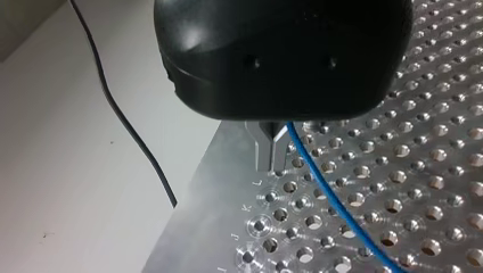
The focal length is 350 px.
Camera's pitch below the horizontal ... 46°
